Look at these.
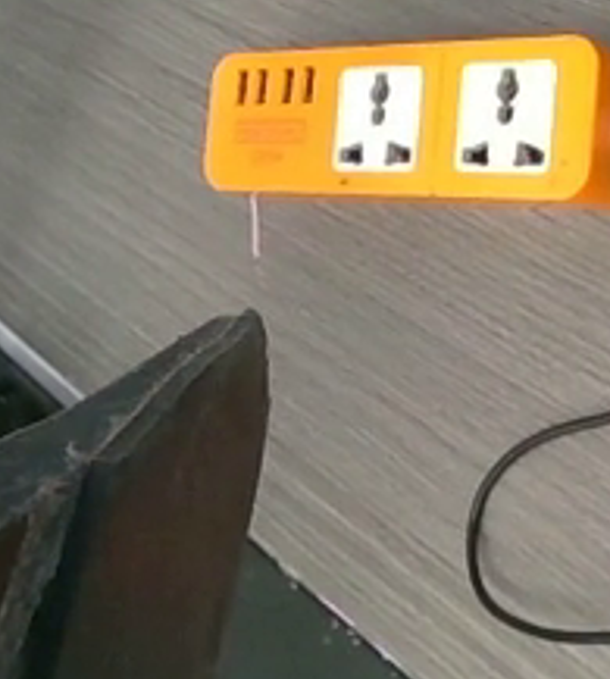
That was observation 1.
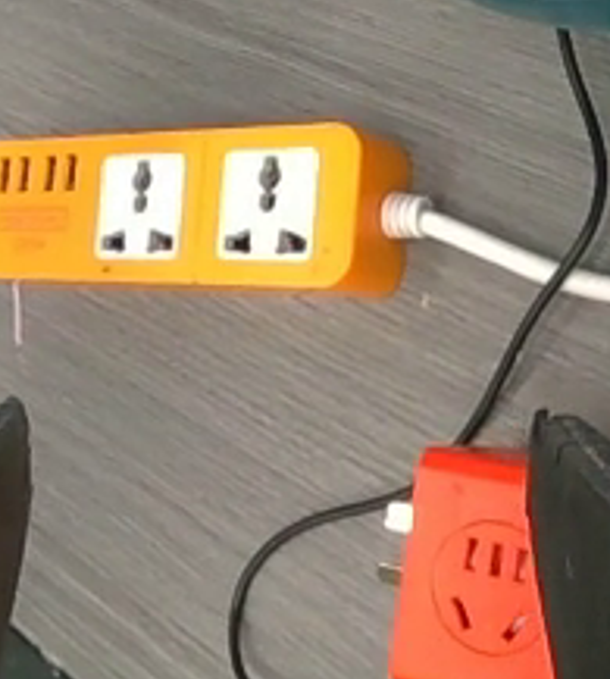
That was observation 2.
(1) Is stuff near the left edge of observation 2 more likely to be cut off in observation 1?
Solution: No
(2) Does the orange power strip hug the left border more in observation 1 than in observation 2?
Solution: No
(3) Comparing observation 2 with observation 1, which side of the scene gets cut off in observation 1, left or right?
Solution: Right
